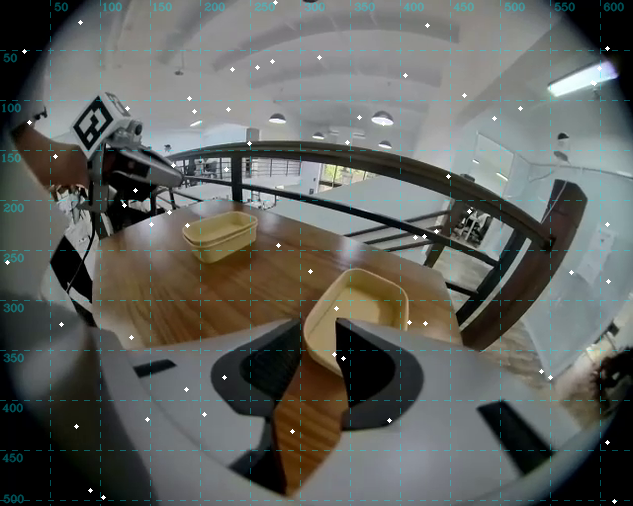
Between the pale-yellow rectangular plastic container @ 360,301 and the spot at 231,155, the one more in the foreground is the pale-yellow rectangular plastic container @ 360,301.
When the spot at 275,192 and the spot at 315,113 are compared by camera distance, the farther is the spot at 315,113.
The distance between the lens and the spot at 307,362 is 16.0 centimeters.
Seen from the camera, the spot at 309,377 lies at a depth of 14.3 centimeters.
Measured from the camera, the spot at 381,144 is 481.0 centimeters away.
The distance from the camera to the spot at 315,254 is 37.1 centimeters.
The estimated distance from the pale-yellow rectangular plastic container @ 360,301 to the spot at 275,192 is 65.9 centimeters.
